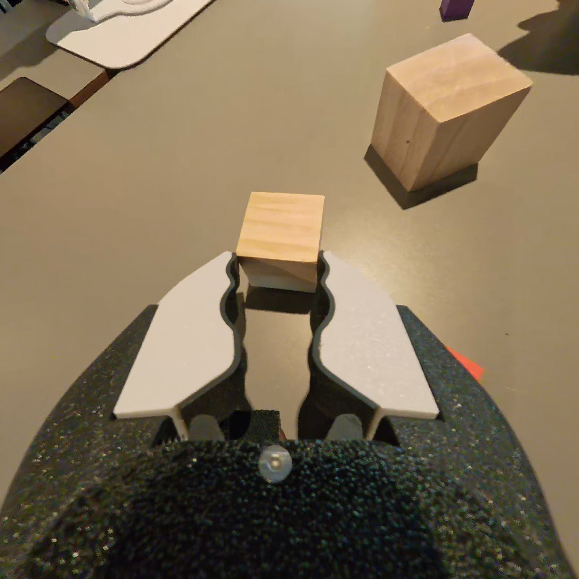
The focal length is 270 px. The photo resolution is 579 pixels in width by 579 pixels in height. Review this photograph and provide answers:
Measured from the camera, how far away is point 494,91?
134mm

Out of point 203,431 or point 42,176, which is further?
point 42,176

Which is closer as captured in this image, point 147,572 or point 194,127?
point 147,572

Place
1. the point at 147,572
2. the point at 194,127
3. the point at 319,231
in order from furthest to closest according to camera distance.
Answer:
the point at 194,127 > the point at 319,231 > the point at 147,572

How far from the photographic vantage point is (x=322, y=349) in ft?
0.260

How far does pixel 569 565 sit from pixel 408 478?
0.376 ft

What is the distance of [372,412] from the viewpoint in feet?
0.214

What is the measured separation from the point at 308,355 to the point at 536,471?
10.8 centimetres

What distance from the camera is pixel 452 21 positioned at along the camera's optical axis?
0.753 ft

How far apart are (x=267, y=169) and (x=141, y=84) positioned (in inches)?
6.84

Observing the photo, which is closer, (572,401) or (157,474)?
(157,474)

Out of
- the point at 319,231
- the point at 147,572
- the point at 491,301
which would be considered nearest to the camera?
the point at 147,572

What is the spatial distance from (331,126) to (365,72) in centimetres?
6.4

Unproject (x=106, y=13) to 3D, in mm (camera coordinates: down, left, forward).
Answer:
(-313, 207, 287)

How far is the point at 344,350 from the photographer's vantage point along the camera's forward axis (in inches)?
3.12

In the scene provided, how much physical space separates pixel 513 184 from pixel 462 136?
0.180 ft

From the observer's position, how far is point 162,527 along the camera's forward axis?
0.043 metres

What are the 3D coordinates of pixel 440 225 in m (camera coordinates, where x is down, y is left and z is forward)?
(-0.039, -0.092, 0.169)

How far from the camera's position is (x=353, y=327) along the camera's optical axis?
0.087 m

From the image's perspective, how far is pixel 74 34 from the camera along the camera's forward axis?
0.945 ft

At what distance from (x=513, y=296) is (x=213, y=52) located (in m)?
0.319

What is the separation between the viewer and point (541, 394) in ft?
0.444

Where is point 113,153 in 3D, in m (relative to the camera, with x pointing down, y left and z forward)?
(-0.117, 0.151, 0.222)
